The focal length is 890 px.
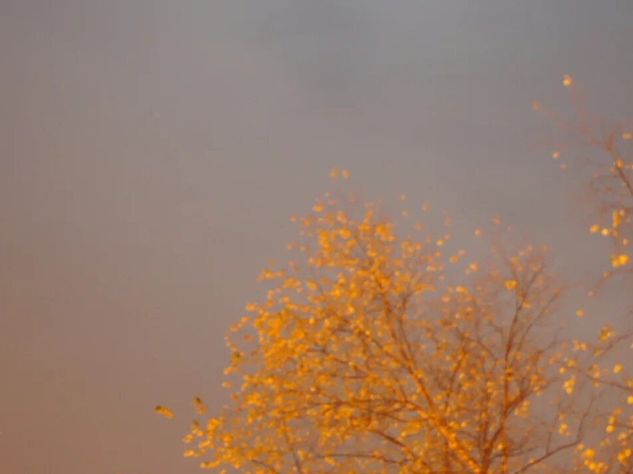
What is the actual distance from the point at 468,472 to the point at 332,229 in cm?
201

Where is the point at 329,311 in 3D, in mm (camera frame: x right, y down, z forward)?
(104, 527, 6615)

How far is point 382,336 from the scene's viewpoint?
6.63 metres

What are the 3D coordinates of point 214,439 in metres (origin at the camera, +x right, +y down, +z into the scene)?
(-0.70, 1.40, 6.49)

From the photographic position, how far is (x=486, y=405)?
257 inches

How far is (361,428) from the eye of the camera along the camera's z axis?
6.47 meters

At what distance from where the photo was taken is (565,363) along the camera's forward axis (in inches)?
236

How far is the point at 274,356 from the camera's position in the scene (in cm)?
651

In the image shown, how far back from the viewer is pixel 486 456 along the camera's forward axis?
6.41 meters

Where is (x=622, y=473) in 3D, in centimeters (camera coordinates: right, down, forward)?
(189, 144, 561)

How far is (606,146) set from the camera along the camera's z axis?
5.72 metres

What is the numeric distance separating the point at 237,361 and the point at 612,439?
2.60m

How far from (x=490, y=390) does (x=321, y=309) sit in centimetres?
136

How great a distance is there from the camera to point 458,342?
668 centimetres

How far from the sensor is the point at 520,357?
6657 mm
